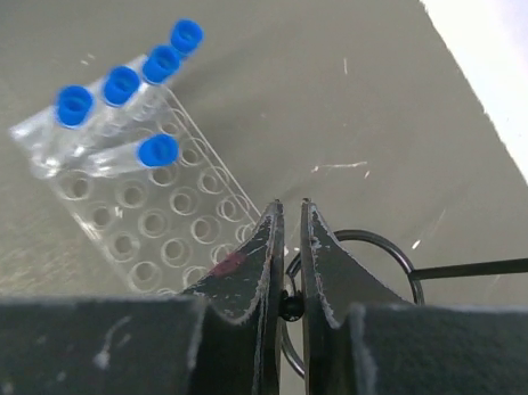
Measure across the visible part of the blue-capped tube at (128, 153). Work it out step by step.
Physical span ≈ 1.6 cm
Edge pixels: (126, 143), (133, 171)
Span in the image = √((133 - 126)² + (171 - 143)²) = 29 px
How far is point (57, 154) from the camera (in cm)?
24.1
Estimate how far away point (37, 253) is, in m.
0.231
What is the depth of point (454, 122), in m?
0.346
